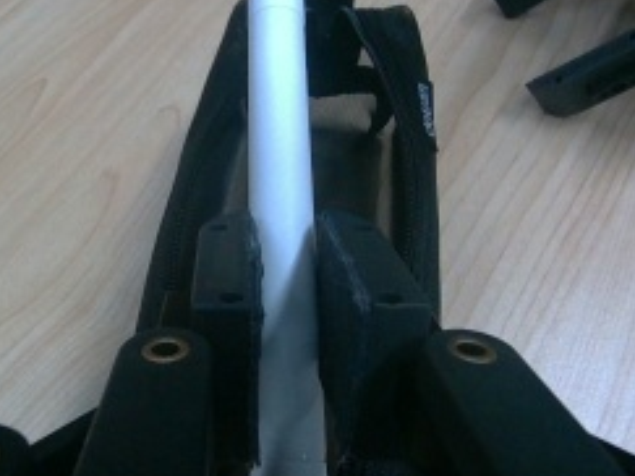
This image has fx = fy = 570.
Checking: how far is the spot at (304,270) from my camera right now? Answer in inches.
4.1 in
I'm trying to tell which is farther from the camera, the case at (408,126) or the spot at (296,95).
the case at (408,126)
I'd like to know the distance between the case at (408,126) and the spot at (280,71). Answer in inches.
1.9 in
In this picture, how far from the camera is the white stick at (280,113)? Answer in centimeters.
11.8 cm
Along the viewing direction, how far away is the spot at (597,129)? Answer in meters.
0.250 m
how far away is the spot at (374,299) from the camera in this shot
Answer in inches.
3.1 in
